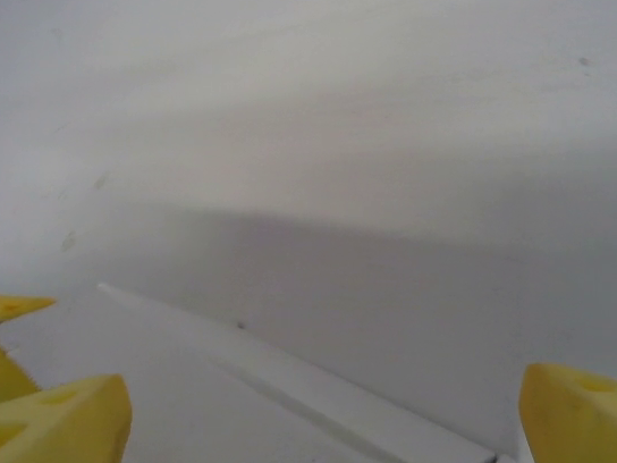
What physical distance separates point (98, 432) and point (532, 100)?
0.219 m

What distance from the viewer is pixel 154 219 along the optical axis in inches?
12.17

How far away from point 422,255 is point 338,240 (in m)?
0.046

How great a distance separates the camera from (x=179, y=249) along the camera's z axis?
29.1 cm

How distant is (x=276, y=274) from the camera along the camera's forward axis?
25.1 centimetres

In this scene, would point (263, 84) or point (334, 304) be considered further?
point (263, 84)

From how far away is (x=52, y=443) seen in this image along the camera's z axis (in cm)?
7.2

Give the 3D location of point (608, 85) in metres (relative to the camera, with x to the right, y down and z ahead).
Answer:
(0.137, -0.066, 0.196)

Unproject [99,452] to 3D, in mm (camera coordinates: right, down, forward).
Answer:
(-40, 42, 85)

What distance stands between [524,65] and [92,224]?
0.310 m

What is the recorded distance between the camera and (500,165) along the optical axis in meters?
0.209

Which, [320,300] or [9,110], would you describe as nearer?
[320,300]

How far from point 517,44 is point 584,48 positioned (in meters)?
0.030

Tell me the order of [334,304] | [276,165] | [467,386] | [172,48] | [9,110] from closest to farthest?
[467,386] < [334,304] < [276,165] < [172,48] < [9,110]

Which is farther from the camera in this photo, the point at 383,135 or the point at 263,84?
the point at 263,84

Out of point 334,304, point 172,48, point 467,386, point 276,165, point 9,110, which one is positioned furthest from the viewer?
point 9,110

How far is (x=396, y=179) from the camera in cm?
23.2

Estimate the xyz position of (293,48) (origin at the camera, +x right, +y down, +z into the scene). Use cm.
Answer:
(-1.0, -12.2, 29.2)

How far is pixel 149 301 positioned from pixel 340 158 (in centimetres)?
15.5

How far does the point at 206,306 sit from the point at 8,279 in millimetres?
218

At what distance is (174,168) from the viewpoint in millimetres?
314

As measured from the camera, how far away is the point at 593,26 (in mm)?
206

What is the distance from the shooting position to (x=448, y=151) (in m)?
0.223
